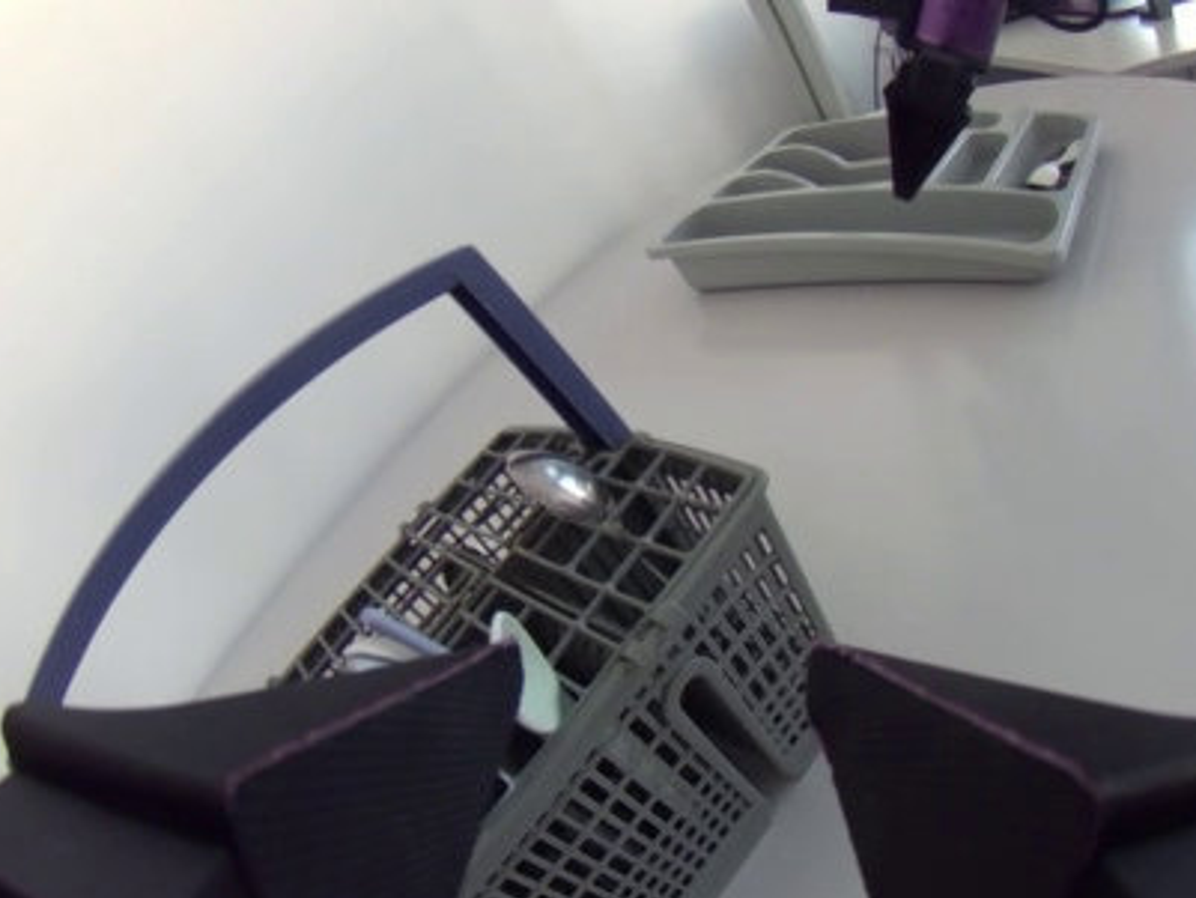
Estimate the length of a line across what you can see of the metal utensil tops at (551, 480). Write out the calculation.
Physical size ≈ 3.2 cm
Edges: (509, 459), (599, 505)
Apparent size = sqrt((599 - 509)^2 + (505 - 459)^2) = 101 px
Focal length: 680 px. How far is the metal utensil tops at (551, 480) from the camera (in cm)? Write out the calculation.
Distance = focal length * physical size / apparent size = 680 * 3.2 / 101 = 21.5 cm
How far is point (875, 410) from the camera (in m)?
0.370
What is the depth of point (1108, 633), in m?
0.214
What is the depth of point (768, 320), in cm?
50.2
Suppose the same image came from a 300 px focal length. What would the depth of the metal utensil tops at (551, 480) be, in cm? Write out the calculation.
Distance = focal length * physical size / apparent size = 300 * 3.2 / 101 = 9.5 cm
